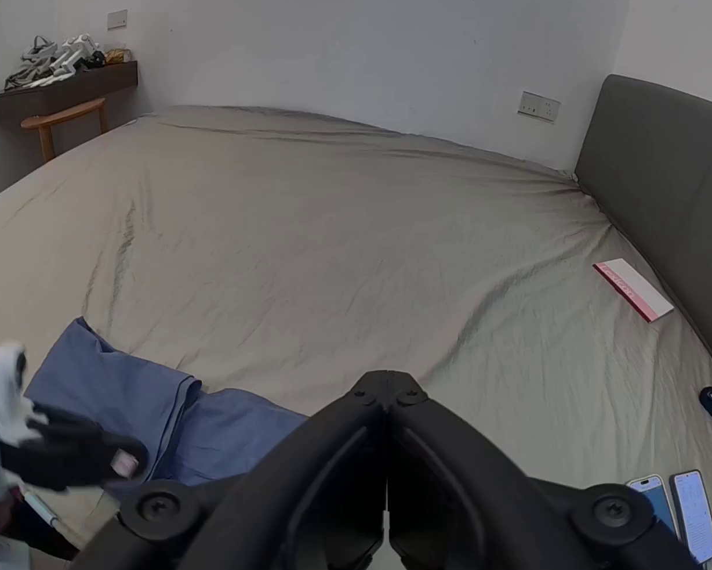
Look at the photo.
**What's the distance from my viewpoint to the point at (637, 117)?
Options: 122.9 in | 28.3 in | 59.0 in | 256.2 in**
28.3 in

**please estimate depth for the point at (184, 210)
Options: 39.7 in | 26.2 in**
26.2 in

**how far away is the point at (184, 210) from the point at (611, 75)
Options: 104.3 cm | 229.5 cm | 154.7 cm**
154.7 cm

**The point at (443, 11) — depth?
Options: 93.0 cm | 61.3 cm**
93.0 cm

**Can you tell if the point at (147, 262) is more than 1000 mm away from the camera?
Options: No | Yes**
No

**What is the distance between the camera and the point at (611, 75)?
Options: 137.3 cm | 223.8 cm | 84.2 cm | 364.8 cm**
84.2 cm

